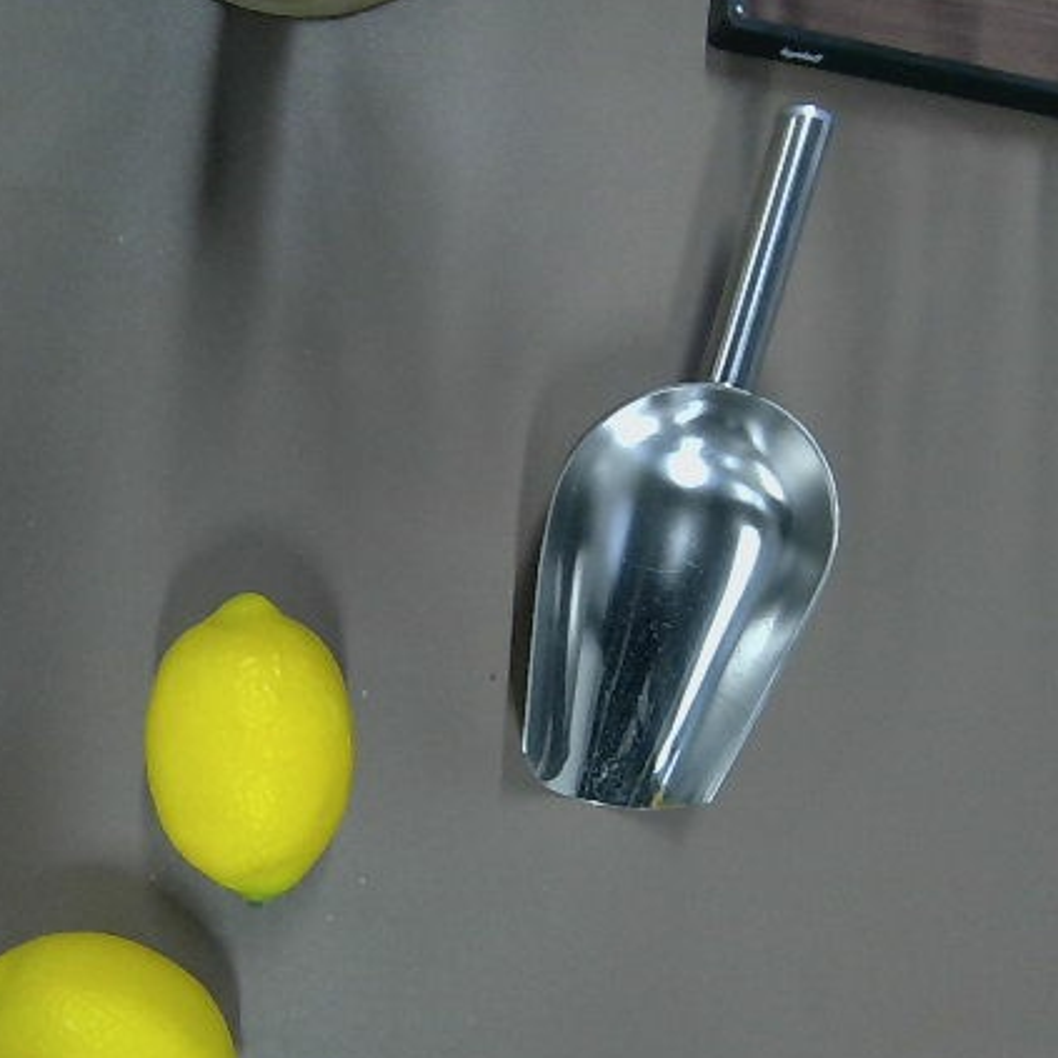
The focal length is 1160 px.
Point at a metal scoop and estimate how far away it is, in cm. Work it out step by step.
Position in the image: (691, 531)
Edge pixels: (612, 418), (836, 511)
Span in the image = √((836 - 612)² + (511 - 418)²) = 243 px
Actual span ≈ 8.1 cm
Distance from the camera = focal length × actual span / span in the image = 1160 × 8.1 / 243 = 38.7 cm
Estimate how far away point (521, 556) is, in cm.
41.0
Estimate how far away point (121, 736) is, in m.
0.39
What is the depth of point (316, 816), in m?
0.34
